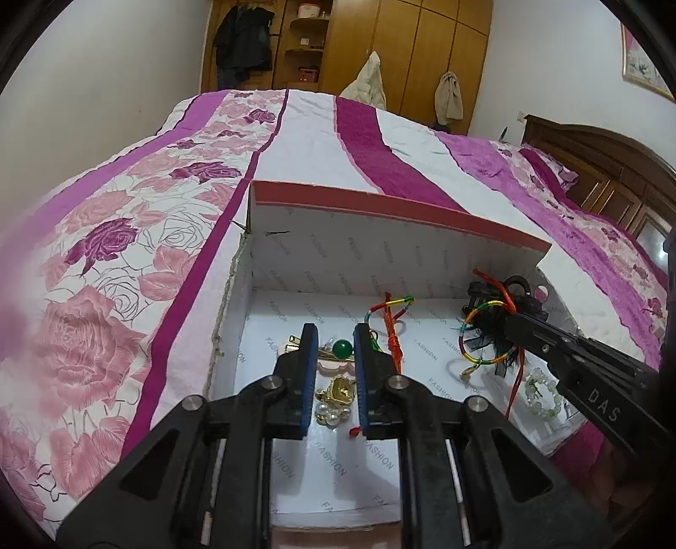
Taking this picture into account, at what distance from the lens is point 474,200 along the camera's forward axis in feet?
1.667

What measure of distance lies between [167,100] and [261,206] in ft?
8.428

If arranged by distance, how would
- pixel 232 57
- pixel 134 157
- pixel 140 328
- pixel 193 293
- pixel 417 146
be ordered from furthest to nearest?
pixel 232 57 → pixel 417 146 → pixel 134 157 → pixel 193 293 → pixel 140 328

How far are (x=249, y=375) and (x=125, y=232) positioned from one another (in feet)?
0.658

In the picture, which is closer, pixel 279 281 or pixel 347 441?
pixel 347 441

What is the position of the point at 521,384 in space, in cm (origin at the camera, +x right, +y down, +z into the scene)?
(15.2, 9.4, 15.4)

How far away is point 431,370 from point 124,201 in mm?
393

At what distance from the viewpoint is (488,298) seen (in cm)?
19.3

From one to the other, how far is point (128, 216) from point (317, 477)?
0.309m

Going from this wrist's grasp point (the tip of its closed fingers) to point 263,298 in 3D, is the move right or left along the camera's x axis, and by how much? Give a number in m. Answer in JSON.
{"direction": "left", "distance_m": 0.052}

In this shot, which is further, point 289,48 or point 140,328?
point 289,48

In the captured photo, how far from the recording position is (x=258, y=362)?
0.145m

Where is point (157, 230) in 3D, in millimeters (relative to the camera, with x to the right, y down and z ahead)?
(-173, -38, 211)

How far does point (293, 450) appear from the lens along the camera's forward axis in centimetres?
10.7

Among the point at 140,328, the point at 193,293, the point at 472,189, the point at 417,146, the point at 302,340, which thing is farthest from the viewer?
the point at 417,146

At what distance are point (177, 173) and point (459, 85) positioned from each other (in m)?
2.746

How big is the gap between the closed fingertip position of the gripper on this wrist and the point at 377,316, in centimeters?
7.1

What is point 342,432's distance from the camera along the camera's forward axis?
11.9cm

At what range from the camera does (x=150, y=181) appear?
1.008 ft

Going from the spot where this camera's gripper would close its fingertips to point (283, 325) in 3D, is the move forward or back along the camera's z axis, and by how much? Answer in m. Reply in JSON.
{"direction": "forward", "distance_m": 0.041}

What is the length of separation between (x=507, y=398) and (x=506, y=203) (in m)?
0.596

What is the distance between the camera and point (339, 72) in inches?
72.49

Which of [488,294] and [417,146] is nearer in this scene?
[488,294]

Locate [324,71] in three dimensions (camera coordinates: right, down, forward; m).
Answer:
(-0.081, -1.771, 1.829)

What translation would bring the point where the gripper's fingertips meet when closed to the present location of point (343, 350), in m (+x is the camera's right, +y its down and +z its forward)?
(0.005, 0.002, -0.016)

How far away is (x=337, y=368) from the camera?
0.482ft

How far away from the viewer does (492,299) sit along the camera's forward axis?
19.1cm
